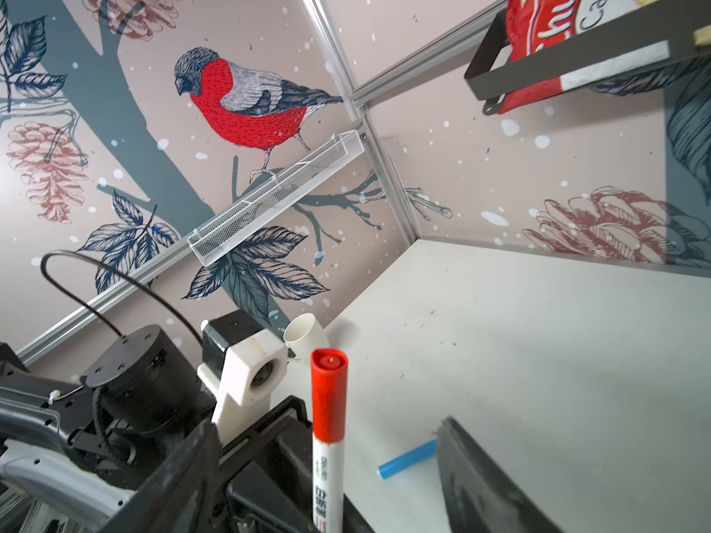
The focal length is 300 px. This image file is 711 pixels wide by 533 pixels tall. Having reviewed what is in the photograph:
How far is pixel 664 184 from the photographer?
1.594ft

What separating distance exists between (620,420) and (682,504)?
80 mm

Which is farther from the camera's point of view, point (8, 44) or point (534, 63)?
point (8, 44)

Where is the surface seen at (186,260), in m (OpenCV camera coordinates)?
(-0.387, -0.013, 0.647)

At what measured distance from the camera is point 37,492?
31.9 cm

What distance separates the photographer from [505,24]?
43.4 centimetres

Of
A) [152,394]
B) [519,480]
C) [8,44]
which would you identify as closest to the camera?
[152,394]

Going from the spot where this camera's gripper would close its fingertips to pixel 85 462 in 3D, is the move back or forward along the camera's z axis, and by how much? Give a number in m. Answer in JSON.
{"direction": "forward", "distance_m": 0.156}

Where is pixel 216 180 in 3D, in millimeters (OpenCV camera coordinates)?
(-321, -184, 656)

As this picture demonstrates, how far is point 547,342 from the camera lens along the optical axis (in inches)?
19.55

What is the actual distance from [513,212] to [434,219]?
22.6 cm

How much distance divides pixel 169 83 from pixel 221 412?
0.666 meters

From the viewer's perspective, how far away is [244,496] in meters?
0.163

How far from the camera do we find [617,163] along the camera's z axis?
511 mm

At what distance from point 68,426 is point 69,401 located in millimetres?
28

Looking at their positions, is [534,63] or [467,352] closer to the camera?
[534,63]

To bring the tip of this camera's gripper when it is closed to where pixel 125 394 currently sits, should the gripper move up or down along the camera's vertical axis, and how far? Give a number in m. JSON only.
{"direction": "down", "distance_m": 0.035}

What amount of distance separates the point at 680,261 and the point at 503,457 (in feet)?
1.360

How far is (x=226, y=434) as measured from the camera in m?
0.188

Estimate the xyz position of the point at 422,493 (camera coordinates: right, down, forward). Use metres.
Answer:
(0.086, 0.279, 0.409)

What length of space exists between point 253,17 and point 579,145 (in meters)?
0.694

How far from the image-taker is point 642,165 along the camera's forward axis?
0.491 metres

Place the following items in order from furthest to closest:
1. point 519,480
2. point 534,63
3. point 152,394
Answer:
point 519,480
point 534,63
point 152,394

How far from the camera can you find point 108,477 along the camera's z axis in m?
0.249

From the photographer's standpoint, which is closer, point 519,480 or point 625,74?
point 625,74

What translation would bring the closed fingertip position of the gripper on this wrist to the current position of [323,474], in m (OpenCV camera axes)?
(-0.005, 0.033, 0.032)

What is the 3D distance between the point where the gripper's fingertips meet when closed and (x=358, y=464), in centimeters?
44.9
